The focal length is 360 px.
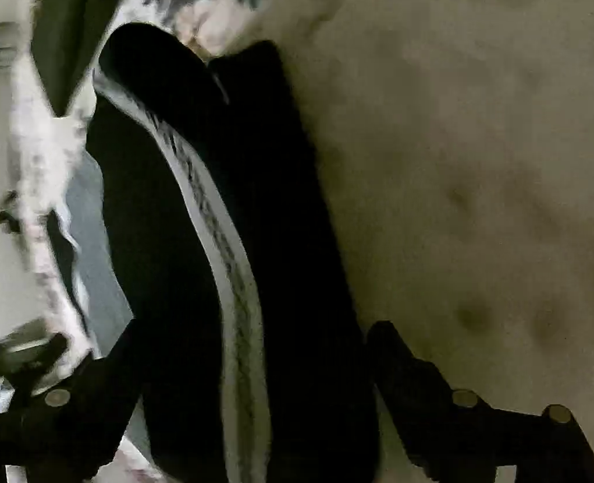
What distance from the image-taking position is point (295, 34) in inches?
5.48

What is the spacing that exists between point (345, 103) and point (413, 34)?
3.9cm

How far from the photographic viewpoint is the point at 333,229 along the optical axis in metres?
0.150

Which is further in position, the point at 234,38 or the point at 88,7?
the point at 88,7

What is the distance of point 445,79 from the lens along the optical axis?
0.106m

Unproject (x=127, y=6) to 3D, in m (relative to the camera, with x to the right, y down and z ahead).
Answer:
(-0.137, -0.194, 0.225)

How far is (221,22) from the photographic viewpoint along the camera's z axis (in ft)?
0.542

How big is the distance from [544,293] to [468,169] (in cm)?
5.0

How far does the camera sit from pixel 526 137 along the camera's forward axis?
9.4 cm

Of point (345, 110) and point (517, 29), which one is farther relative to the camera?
point (345, 110)

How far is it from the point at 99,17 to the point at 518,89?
1.115ft

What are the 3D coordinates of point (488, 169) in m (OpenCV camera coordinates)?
(0.064, -0.023, 0.105)

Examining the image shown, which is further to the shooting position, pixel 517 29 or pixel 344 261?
pixel 344 261

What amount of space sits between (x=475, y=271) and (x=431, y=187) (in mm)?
33

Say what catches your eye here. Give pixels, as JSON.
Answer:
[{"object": "dark patterned garment", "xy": [239, 278]}]

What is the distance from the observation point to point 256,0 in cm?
14.8

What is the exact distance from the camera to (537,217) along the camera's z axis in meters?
0.097

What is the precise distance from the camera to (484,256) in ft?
0.365
